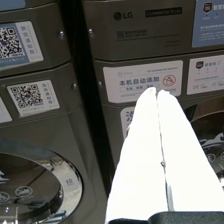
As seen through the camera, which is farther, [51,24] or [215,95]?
[215,95]

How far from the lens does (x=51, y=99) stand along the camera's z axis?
58.6cm

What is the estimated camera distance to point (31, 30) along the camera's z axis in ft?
1.557

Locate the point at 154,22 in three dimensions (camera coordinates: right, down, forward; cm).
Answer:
(8.9, -18.6, 47.0)

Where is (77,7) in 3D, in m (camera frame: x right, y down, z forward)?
(-0.072, -0.223, 0.501)

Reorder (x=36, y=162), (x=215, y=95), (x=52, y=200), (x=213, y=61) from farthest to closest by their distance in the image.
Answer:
(x=52, y=200)
(x=36, y=162)
(x=215, y=95)
(x=213, y=61)

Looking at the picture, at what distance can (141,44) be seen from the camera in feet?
1.644

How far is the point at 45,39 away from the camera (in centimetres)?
49.3

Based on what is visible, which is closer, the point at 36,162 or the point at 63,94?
the point at 63,94

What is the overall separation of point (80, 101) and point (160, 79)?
22.0 centimetres

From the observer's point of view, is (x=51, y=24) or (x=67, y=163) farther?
(x=67, y=163)

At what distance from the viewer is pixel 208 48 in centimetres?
51.7

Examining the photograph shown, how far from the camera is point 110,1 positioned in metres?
0.442

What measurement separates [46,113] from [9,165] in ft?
0.802

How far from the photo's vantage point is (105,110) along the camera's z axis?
25.06 inches

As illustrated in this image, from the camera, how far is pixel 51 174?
774 millimetres

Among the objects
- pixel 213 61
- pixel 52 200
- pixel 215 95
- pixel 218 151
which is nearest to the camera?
pixel 213 61

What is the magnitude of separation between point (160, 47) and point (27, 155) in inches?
19.11

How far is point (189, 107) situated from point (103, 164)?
0.378 m

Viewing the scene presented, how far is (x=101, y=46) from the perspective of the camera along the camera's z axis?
20.04 inches

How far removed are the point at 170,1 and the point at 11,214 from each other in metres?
0.884

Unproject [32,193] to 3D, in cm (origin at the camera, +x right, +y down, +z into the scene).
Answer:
(-27.3, 28.3, 82.9)

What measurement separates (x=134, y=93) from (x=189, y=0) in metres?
0.242
